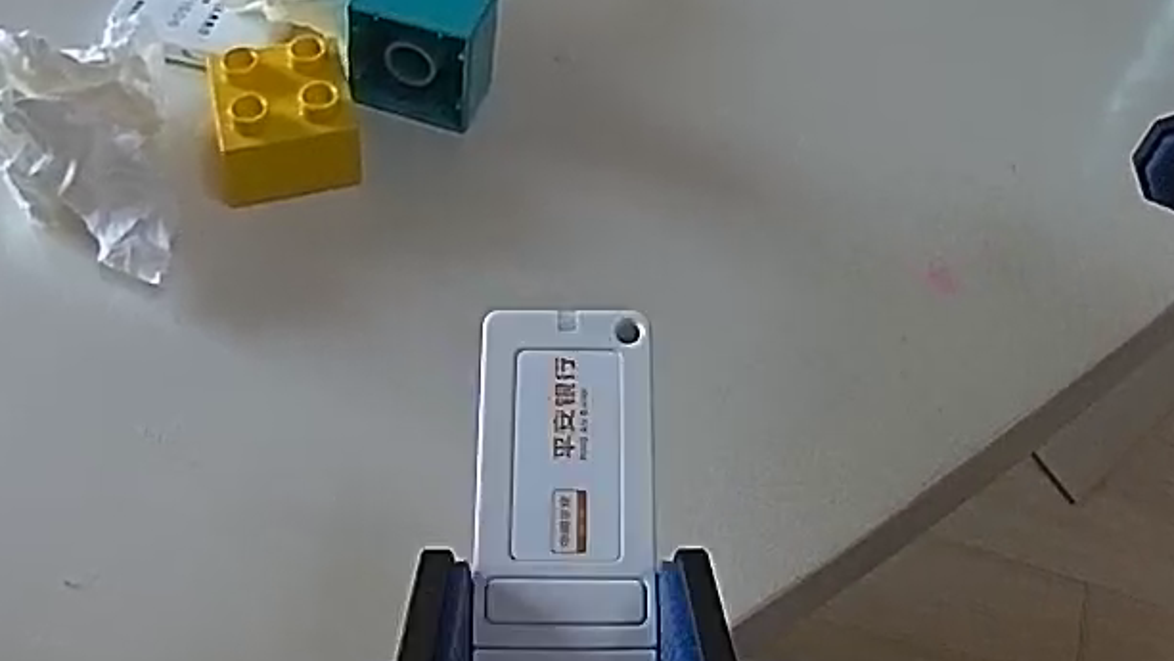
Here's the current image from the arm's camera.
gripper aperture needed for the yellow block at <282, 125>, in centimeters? About 3 centimeters
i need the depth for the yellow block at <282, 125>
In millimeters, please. About 253 millimeters
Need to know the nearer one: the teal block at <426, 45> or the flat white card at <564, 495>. The flat white card
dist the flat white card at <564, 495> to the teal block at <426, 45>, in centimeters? About 16 centimeters
